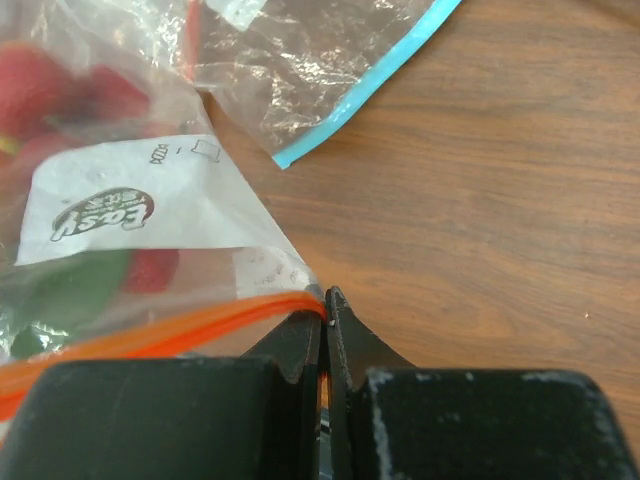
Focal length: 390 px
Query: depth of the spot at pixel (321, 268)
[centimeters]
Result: 40.5 cm.
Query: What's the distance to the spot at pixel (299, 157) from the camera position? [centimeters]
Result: 37.4 cm.
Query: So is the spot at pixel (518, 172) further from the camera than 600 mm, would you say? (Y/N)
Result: N.
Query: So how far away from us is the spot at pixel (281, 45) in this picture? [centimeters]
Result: 31.1 cm.
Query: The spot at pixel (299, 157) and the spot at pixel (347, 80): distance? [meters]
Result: 0.086 m.
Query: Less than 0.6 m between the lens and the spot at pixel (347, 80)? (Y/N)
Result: Y.
